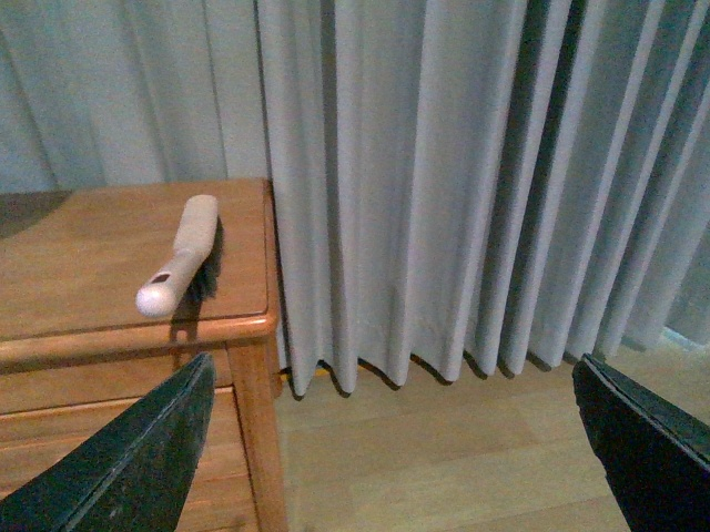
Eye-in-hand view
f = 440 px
Order pixel (22, 243) and pixel (288, 382) by distance to the camera: which is closest?
Pixel (22, 243)
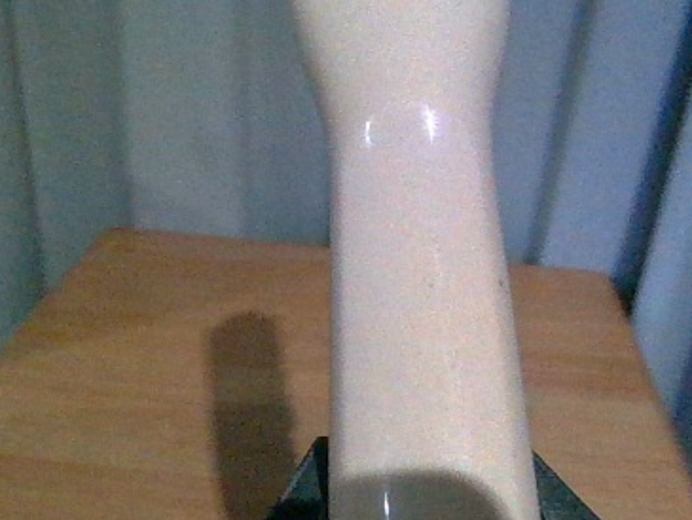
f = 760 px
Order pixel (571, 177) and pixel (308, 505) by distance to the camera: which is closest?
Pixel (308, 505)
